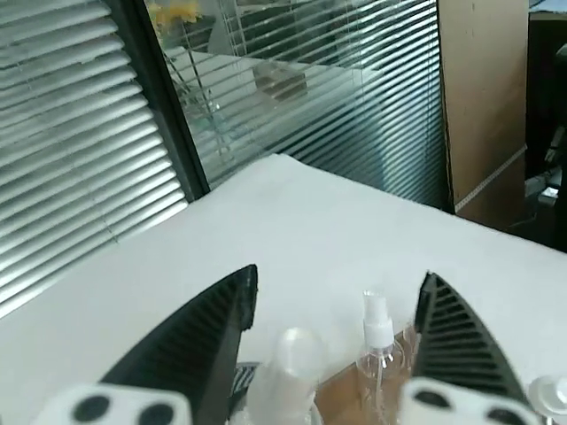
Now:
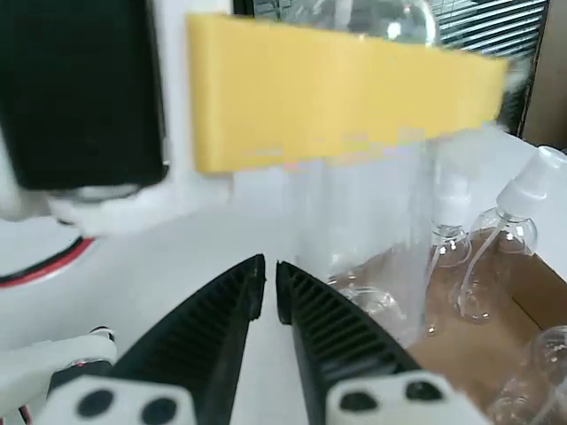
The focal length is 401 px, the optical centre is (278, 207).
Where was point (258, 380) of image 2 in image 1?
out of view
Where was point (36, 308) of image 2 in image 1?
out of view
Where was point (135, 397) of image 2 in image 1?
on the gripper
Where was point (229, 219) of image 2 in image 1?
hidden
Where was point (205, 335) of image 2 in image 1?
on the gripper
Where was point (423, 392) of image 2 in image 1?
on the gripper
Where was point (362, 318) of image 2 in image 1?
on the gripper
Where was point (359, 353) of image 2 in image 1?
on the gripper
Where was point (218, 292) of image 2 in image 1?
on the gripper
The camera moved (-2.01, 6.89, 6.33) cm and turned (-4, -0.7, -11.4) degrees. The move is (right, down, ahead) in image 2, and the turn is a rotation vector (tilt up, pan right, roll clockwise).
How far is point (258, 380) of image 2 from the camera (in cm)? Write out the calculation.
Match in image 1: out of view, so can't triangulate
Estimated depth ~ 30.8 cm
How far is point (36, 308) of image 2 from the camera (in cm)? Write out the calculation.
Match in image 1: out of view, so can't triangulate
Estimated depth ~ 37.8 cm
